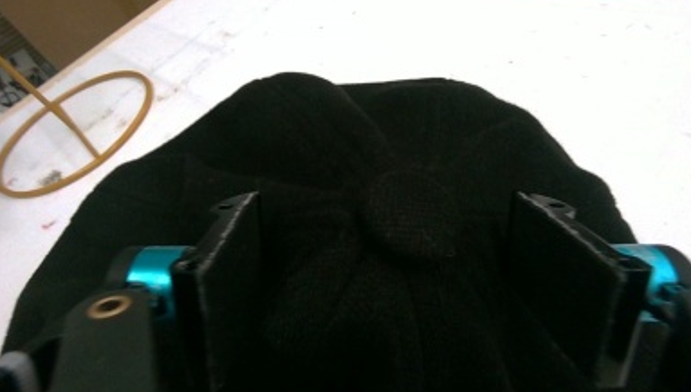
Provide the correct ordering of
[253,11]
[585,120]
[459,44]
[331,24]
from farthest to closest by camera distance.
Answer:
[253,11] → [331,24] → [459,44] → [585,120]

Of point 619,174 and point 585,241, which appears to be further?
point 619,174

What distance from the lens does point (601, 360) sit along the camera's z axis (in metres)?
0.07

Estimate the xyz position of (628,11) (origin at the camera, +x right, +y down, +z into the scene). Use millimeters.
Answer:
(183, -119, 253)

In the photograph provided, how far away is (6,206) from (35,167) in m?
0.04

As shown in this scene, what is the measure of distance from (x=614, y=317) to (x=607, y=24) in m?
0.26

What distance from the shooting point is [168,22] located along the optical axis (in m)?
0.46

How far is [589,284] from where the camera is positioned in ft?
0.24

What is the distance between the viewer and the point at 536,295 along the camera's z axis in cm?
9.2

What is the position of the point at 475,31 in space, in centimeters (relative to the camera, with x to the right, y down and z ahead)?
(9.3, -11.8, 28.1)

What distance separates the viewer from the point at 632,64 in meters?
0.23

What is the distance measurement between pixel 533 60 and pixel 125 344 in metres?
0.27

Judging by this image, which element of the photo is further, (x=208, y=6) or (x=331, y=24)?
(x=208, y=6)

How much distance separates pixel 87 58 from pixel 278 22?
289mm

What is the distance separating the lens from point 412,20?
31.1cm

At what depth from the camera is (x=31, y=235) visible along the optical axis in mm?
284

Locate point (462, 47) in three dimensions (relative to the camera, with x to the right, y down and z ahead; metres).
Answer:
(0.082, -0.103, 0.273)

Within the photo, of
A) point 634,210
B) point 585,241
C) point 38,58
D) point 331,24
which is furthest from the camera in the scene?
point 38,58

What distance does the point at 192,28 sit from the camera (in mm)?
427

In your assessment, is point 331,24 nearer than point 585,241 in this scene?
No

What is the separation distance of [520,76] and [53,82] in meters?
0.50

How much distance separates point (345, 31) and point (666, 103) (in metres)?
0.23

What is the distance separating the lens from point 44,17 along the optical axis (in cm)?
141.3
